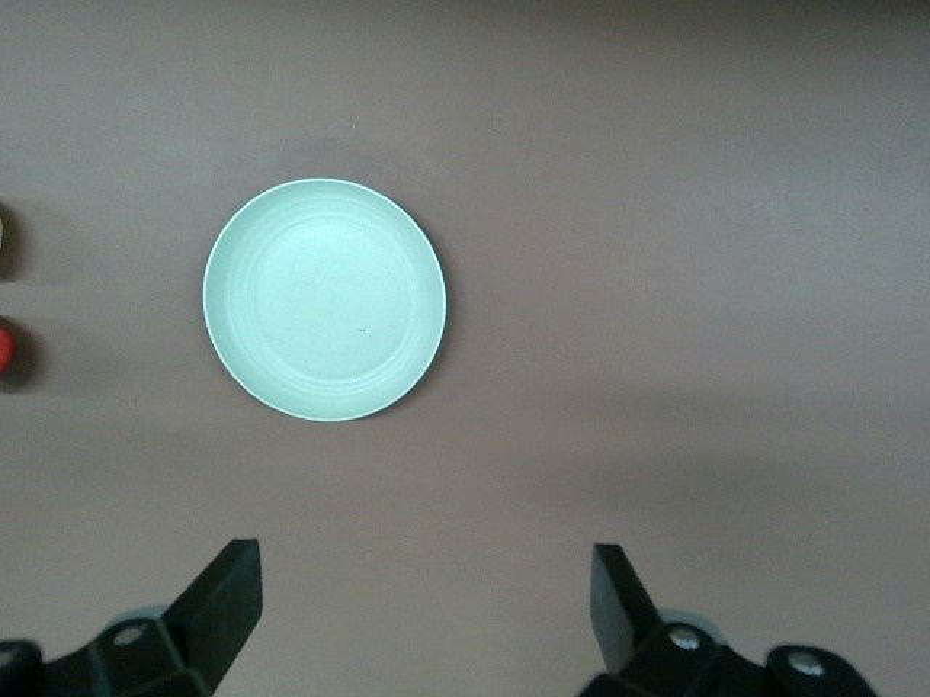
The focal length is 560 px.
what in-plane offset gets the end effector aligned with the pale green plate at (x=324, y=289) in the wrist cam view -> left by 124 millimeters / up by 74 millimeters
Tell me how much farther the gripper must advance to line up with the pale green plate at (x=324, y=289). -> 389 millimeters
